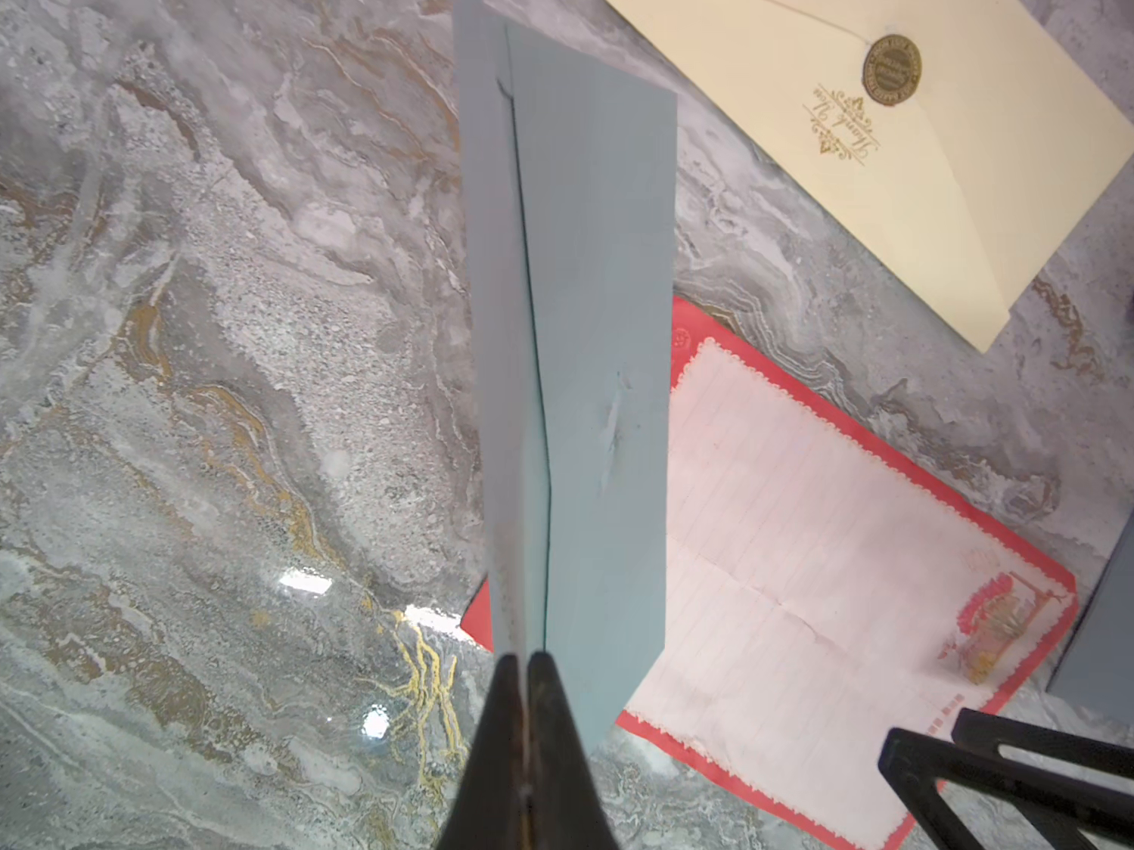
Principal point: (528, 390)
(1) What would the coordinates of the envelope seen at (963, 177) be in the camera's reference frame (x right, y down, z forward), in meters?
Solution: (0.185, -0.083, 0.214)
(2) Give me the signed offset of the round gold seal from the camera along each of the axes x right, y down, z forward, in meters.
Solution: (0.149, -0.124, 0.207)
